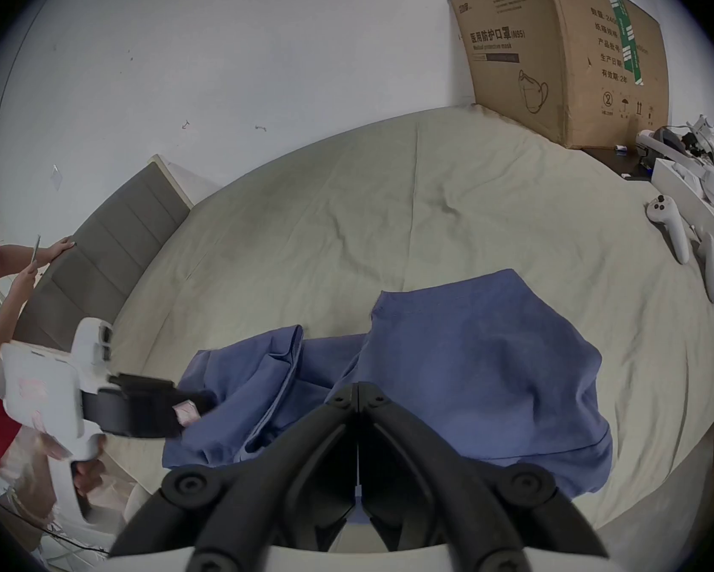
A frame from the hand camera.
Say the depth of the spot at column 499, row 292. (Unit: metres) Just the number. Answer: 0.214
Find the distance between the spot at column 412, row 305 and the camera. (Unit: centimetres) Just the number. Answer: 23.9
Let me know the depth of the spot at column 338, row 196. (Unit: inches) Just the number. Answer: 18.4
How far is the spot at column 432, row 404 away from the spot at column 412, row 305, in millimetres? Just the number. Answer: 102
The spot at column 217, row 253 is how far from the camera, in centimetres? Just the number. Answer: 50.7
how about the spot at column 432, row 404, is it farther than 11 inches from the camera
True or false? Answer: false
